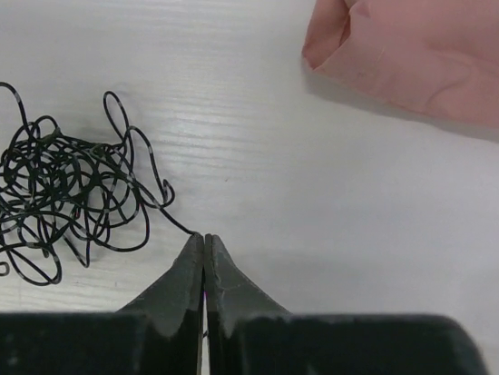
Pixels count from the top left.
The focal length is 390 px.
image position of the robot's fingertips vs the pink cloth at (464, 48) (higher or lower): lower
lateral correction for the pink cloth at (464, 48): right: 11.5 centimeters
